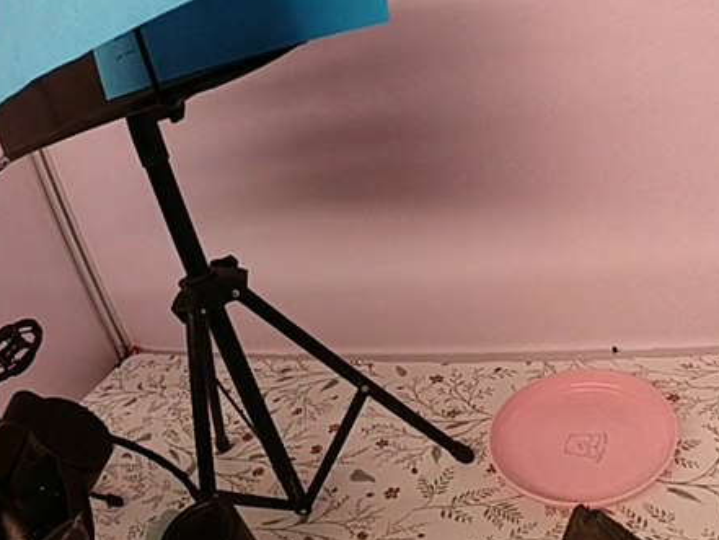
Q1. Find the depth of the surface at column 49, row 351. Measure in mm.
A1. About 900mm from the camera.

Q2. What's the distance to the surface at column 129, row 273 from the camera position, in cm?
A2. I'd estimate 94.0cm.

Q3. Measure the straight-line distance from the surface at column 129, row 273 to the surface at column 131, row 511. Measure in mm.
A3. About 471mm apart.

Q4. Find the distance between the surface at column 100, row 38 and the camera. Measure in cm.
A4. The surface at column 100, row 38 sits about 15.9cm away.

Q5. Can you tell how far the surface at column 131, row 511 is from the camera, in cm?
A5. Its depth is about 59.6cm.

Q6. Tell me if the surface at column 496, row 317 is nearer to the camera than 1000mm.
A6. yes

